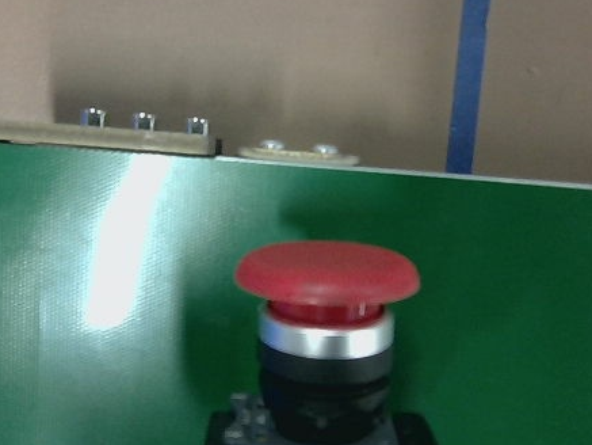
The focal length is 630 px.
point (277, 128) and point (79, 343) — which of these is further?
point (277, 128)

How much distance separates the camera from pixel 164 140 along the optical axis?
16.7cm

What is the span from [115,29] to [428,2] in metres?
0.116

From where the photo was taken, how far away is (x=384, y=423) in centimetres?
14.3

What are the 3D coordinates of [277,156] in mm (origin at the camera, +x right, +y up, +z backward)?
(-5, 18, -172)

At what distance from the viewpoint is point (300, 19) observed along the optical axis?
232 millimetres

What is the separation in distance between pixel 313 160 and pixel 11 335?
98 millimetres

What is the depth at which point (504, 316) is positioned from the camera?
6.99 inches

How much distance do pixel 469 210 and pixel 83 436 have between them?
0.414 ft

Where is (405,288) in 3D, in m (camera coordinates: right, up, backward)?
(0.025, -0.015, -0.143)

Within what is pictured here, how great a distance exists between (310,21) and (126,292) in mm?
122

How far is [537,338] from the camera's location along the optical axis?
0.586 ft

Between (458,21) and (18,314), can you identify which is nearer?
(18,314)

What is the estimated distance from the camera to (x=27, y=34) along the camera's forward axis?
230mm

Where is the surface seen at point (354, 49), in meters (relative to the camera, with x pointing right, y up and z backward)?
(0.022, 0.064, -0.234)

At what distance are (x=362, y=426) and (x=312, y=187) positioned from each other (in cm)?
6.5

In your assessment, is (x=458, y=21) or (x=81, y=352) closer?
(x=81, y=352)

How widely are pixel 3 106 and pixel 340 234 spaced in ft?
0.472

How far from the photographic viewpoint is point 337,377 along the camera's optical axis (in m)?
0.132

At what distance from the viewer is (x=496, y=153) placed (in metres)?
0.240

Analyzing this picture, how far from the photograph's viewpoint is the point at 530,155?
0.240 meters
